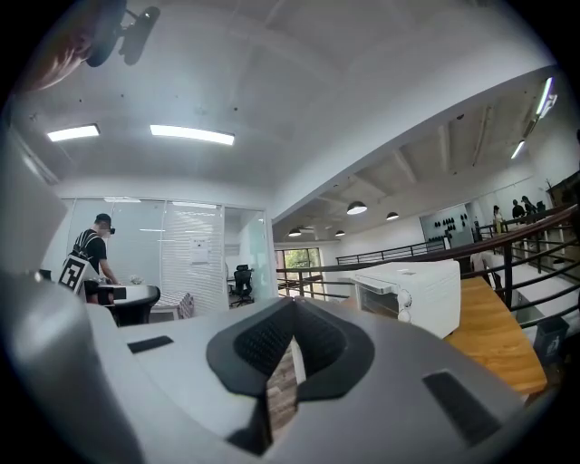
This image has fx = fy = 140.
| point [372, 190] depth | 15ft |
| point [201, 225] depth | 7ft |
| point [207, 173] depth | 8ft |
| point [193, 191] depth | 8ft |
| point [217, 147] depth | 7ft |
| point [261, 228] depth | 10ft |
